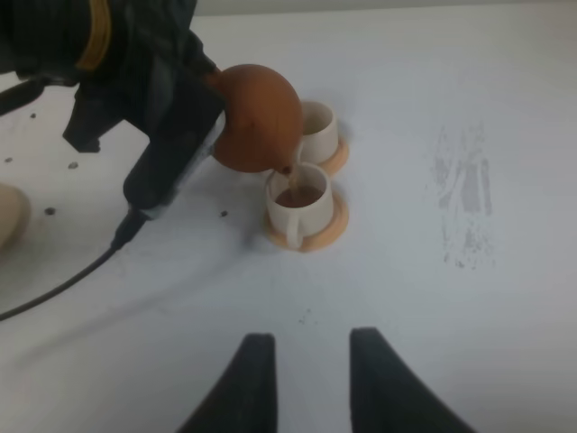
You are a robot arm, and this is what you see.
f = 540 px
Distance of the point at (165, 261) from the lens? Give it in m. Digits only.

0.458

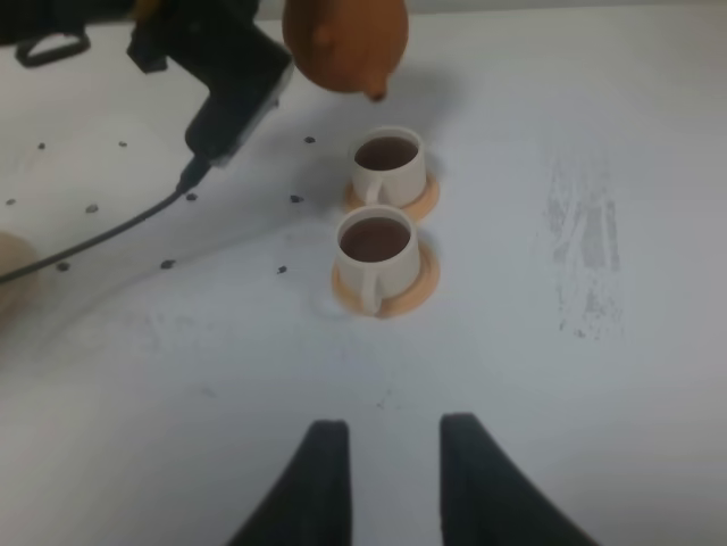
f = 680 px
Distance of the point at (532, 157) from the lens? Give it in m. Digits only.

0.532

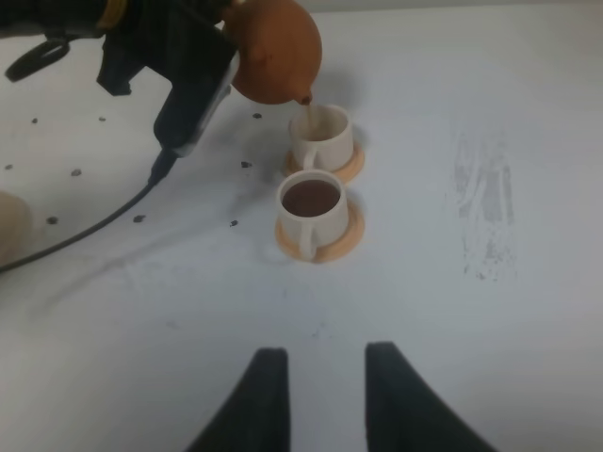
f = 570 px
Distance of the point at (560, 61) from the lens? Give it in m. Digits only.

0.580

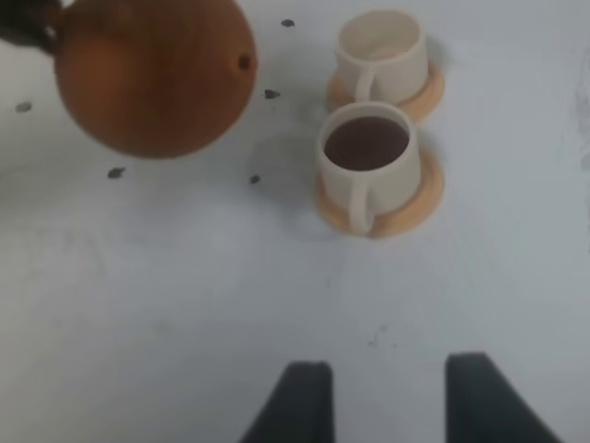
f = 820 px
Distance of the point at (266, 240) from the lens? Give it in m. Digits only.

0.457

